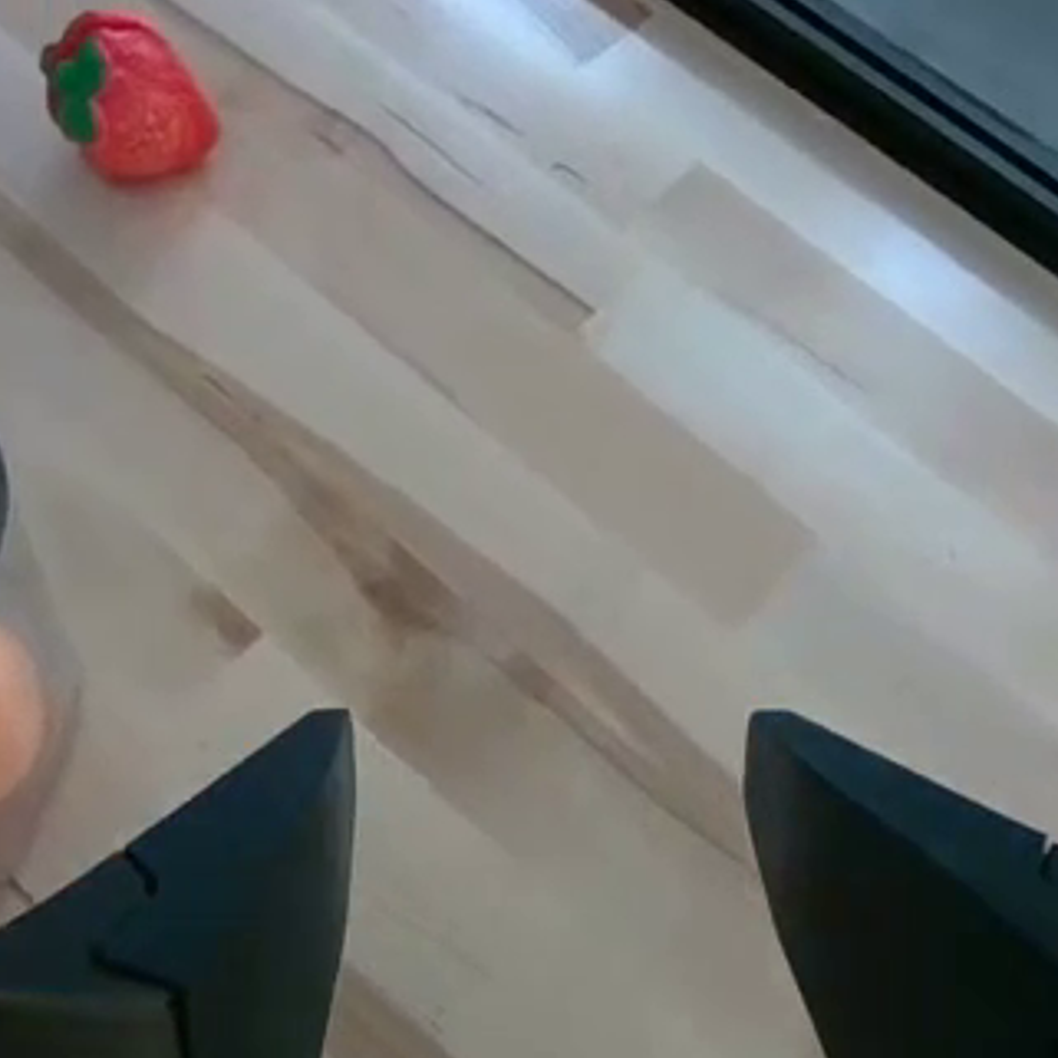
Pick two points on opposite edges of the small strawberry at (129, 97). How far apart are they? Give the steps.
True size ≈ 3.9 cm
Edge pixels: (77, 143), (176, 57)
Apparent size = sqrt((176 - 77)^2 + (143 - 57)^2) = 131 px
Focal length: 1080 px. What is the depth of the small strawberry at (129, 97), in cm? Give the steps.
Depth = focal length * true size / apparent size = 1080 * 3.9 / 131 = 32.2 cm
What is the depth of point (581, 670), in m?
0.29
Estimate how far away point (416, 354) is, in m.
0.33
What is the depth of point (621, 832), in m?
0.28
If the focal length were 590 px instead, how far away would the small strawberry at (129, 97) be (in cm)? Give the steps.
Depth = focal length * true size / apparent size = 590 * 3.9 / 131 = 17.6 cm
